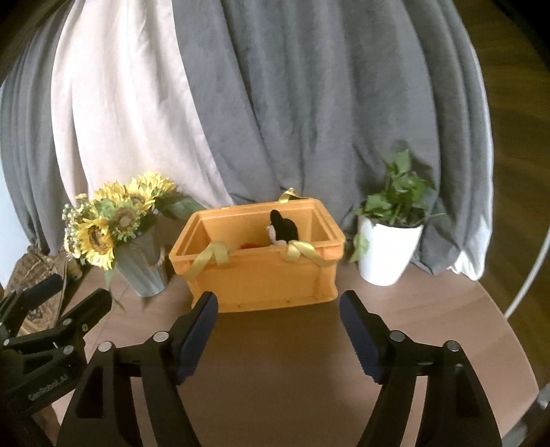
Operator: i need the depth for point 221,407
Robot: It's roughly 224 mm from the lens.
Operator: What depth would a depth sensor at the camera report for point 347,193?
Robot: I'd say 456 mm.
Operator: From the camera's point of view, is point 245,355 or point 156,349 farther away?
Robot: Point 245,355 is more distant.
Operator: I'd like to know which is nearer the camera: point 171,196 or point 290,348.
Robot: I'd say point 290,348.
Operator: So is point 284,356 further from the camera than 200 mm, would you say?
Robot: Yes
